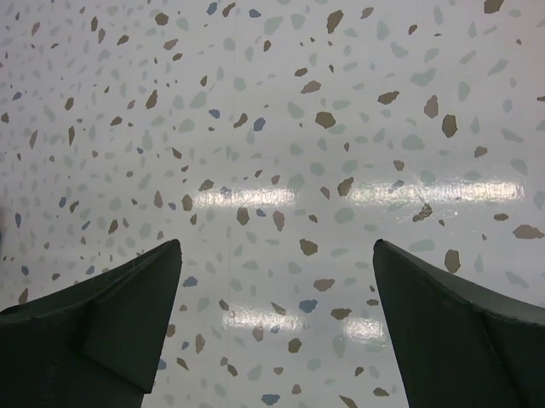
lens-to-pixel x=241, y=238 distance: 35 centimeters.
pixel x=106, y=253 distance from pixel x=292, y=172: 26 centimeters.
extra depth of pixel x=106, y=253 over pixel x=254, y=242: 6 centimeters.
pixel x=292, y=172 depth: 34 centimeters.
